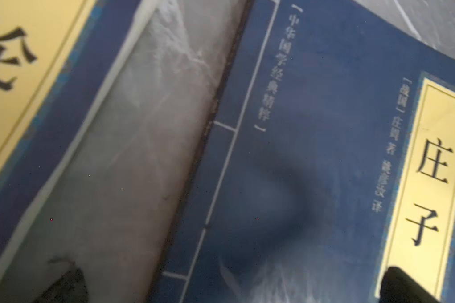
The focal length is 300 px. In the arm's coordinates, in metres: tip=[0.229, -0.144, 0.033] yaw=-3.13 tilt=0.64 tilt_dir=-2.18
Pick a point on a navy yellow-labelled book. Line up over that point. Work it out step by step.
Navy yellow-labelled book: at (339, 182)
Going straight down, the gripper lands at: (223, 268)
Offset right in the image ≈ 0.051 m
Offset up in the image ≈ 0.025 m
Image right, in the arm's axes = (cos(yaw), sin(yaw)) = (cos(-3.13), sin(-3.13)) = (-1.000, -0.012)
Image up, in the arm's axes = (-sin(yaw), cos(yaw)) = (0.012, -1.000)
Move = offset right × image right + offset up × image up = 0.051 × (-1.000, -0.012) + 0.025 × (0.012, -1.000) = (-0.051, -0.026) m
Target = tip + move = (0.229, -0.144) + (-0.051, -0.026) = (0.178, -0.170) m
Distance to move = √((-0.051)² + (-0.026)²) = 0.057 m
Lined up to begin with (within 0.02 m)? 0.057 ≥ 0.02, so no
